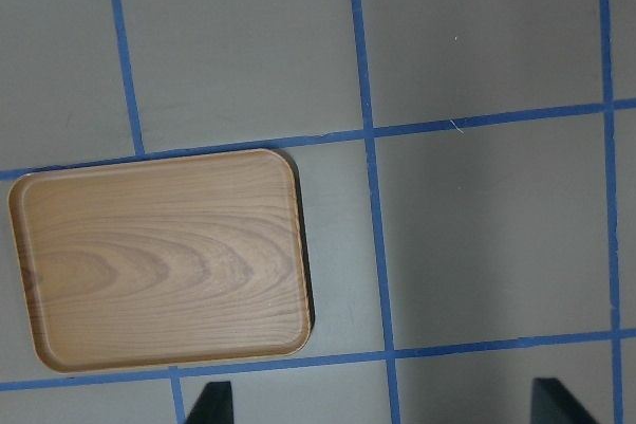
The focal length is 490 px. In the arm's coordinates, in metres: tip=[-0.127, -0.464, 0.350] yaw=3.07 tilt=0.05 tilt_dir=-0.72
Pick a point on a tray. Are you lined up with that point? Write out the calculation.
Tray: pixel (159, 261)
Where the gripper would land: (368, 241)
Gap right in the picture ≈ -0.227 m
Gap up in the picture ≈ -0.017 m
Picture right, in the arm's axes = (cos(yaw), sin(yaw)) = (cos(3.07), sin(3.07)) = (-0.997, 0.072)
Picture up, in the arm's axes = (-sin(yaw), cos(yaw)) = (-0.072, -0.997)
Move = gap right * picture right + gap up * picture up = -0.227 * (-0.997, 0.072) + (-0.017) * (-0.072, -0.997) = (0.228, 0.001) m
Target = tip + move = (-0.127, -0.464) + (0.228, 0.001) = (0.101, -0.463) m
Distance to move = sqrt(0.228^2 + 0.001^2) = 0.228 m
Lined up (within 0.02 m)? 0.228 >= 0.02, so no
